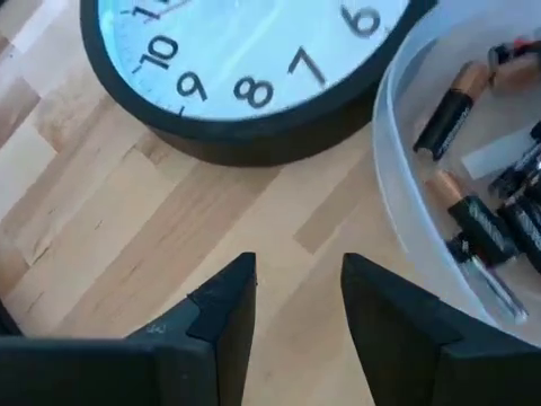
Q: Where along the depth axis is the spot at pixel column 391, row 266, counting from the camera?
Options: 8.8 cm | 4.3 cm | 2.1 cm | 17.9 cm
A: 17.9 cm
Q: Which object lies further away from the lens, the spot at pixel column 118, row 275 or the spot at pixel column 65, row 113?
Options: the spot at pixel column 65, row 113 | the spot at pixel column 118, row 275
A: the spot at pixel column 65, row 113
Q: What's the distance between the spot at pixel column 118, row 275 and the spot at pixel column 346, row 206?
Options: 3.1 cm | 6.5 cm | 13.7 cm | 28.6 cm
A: 13.7 cm
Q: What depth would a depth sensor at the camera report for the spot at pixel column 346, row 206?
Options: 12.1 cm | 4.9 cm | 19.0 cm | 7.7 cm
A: 19.0 cm
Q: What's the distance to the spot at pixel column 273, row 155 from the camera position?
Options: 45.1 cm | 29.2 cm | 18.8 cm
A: 18.8 cm
